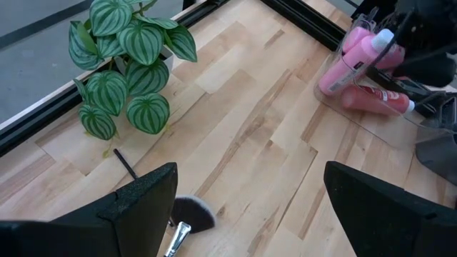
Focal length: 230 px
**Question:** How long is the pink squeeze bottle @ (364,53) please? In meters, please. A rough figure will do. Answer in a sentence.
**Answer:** At its longest, the pink squeeze bottle @ (364,53) measures roughly 0.16 m.

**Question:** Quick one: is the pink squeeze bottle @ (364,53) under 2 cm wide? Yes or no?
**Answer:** No

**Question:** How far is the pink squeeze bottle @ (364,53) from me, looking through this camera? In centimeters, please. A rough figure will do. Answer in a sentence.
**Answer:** In this image, the depth of the pink squeeze bottle @ (364,53) is roughly 38 cm.

